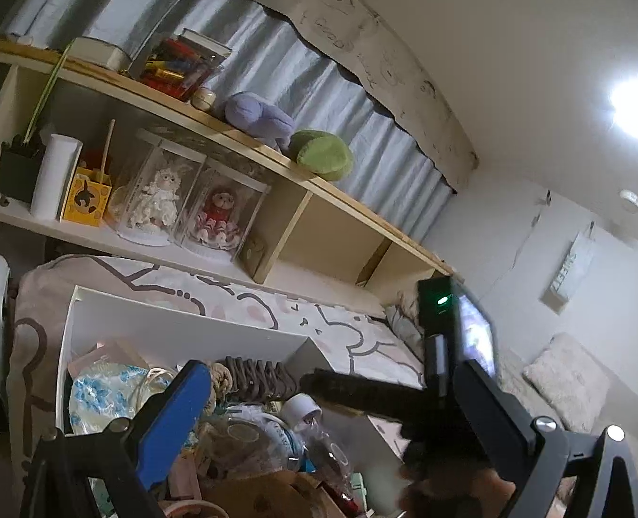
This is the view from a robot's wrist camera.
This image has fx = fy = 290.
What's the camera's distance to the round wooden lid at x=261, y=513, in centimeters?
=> 15.9 centimeters
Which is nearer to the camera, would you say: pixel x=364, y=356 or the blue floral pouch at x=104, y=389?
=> the blue floral pouch at x=104, y=389
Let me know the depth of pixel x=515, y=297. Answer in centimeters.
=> 111.2 centimeters
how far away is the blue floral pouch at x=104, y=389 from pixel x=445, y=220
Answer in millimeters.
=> 1603 millimeters
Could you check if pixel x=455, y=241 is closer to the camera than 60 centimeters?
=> nope
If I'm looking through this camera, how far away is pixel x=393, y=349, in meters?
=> 0.846 meters
